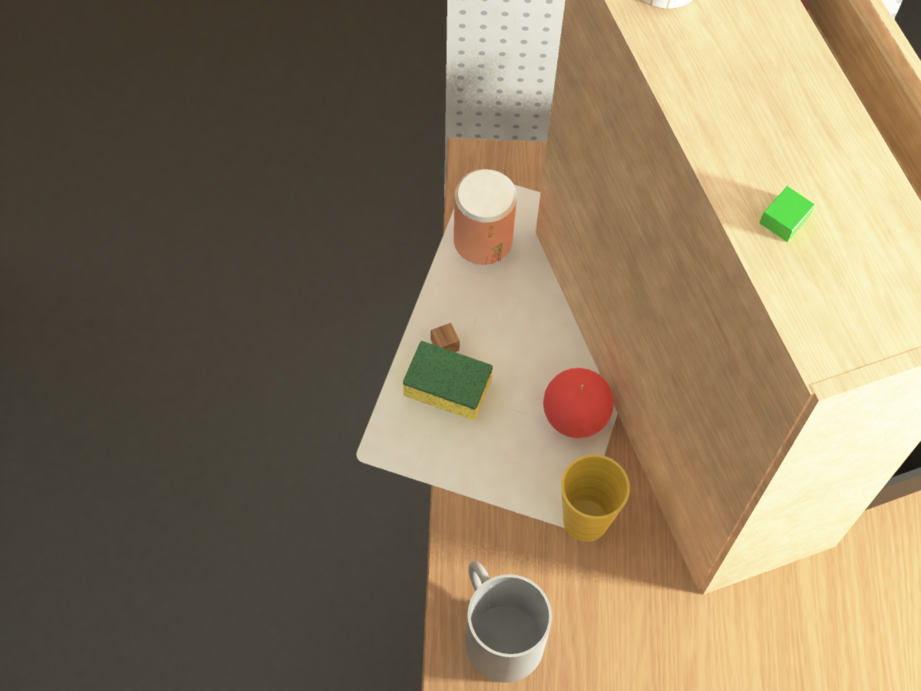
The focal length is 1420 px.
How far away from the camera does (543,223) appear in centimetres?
173.8

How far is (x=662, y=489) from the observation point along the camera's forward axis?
159.4 centimetres

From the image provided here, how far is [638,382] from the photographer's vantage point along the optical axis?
5.108ft

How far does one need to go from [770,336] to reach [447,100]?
1144 millimetres

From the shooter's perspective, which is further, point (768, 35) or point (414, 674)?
point (414, 674)

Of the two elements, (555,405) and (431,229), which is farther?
(431,229)

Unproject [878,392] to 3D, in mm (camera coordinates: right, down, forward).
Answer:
(338, 38, 1148)

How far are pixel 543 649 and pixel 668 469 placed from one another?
23.9 centimetres

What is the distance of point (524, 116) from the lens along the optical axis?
7.324 ft

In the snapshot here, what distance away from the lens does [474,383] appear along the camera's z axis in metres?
1.649

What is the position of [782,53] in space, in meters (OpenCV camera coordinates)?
(0.287, -0.260, 1.262)

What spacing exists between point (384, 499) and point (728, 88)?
1300 mm

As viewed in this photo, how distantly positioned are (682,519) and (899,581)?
0.263 meters

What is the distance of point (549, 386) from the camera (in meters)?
1.632

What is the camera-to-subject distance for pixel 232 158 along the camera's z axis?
2693mm

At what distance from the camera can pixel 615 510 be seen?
1509mm

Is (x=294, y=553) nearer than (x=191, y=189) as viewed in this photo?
Yes
